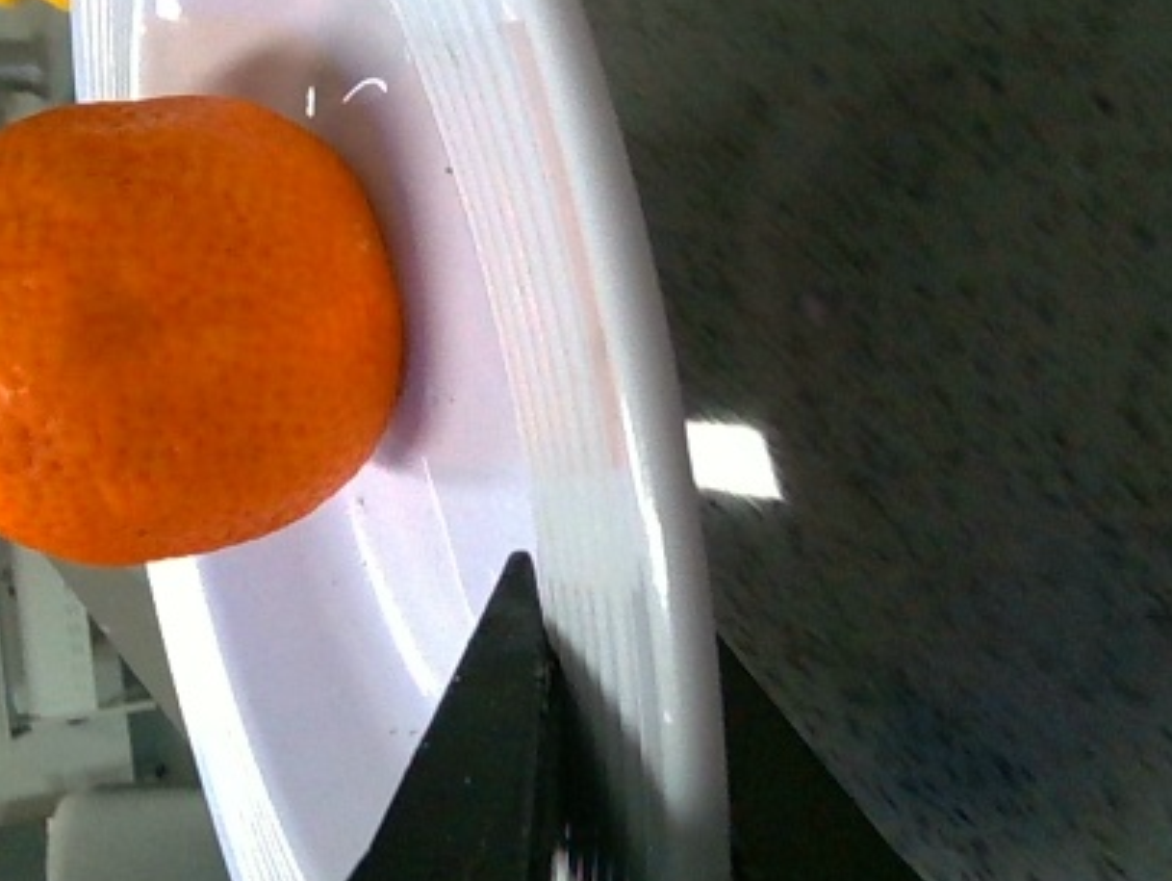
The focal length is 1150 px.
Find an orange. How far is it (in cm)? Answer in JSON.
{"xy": [157, 327], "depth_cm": 13.5}
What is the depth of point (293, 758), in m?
0.196
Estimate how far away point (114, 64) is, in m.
0.221
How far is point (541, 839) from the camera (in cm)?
6.9
